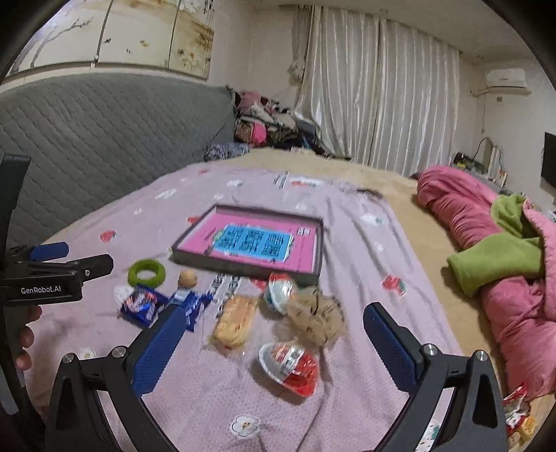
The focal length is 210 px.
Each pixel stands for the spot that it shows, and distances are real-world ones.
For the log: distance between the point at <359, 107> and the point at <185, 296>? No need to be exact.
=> 2.79 m.
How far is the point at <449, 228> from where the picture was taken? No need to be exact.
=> 0.64 m.
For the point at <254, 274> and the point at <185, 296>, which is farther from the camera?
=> The point at <254, 274>.
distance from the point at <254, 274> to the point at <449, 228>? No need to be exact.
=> 0.78 m.
